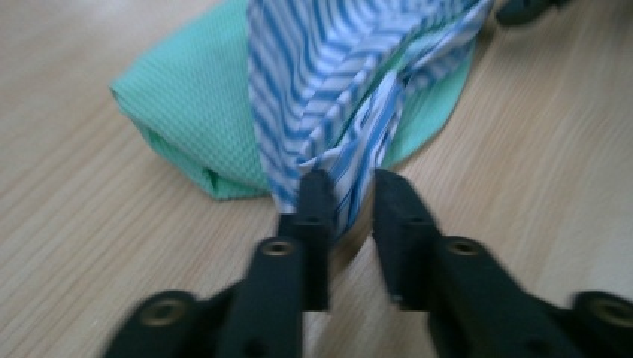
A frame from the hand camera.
3D dist the striped cloth at (x=329, y=82) to the green cloth at (x=194, y=105): 6 cm
the striped cloth at (x=329, y=82) range from camera: 13 cm
point (x=347, y=188)-point (x=117, y=264) closer to camera: Point (x=347, y=188)
distance from point (x=238, y=126) to point (x=614, y=264): 14 cm
the green cloth at (x=194, y=105) range from camera: 13 cm
distance from point (x=339, y=191) to point (x=273, y=46): 6 cm
point (x=487, y=84) distance to camera: 15 cm
